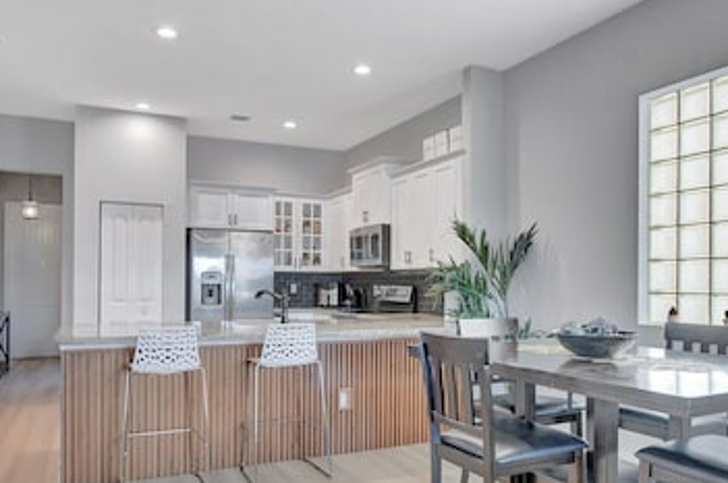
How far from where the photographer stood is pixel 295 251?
749cm

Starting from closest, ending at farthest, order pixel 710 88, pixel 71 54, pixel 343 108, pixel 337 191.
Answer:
1. pixel 710 88
2. pixel 71 54
3. pixel 343 108
4. pixel 337 191

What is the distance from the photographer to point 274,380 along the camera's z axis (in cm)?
411

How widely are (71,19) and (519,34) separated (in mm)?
2971

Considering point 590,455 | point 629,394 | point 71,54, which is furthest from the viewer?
point 71,54

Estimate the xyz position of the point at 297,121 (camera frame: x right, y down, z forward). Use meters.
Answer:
(-0.70, -1.26, 6.57)

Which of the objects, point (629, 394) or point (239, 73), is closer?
point (629, 394)

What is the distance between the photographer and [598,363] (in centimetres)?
237

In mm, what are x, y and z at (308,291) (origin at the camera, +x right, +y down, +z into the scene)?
(-717, 660, 7880)

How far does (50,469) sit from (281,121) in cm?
400

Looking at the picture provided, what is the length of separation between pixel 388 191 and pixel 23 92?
347 centimetres

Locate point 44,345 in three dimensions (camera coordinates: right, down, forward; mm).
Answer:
(-4671, 1538, 8942)

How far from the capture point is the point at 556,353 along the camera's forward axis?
107 inches

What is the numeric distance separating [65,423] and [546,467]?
277 centimetres

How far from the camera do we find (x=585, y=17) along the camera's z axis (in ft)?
13.1

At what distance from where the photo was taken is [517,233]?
4767 mm

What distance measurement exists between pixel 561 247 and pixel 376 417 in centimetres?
181

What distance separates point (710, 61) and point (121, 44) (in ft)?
12.5

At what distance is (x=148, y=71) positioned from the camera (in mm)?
5013

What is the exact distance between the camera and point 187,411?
384 cm

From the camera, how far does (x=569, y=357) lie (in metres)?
2.57

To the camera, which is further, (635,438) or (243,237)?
(243,237)

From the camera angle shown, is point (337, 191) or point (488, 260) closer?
point (488, 260)
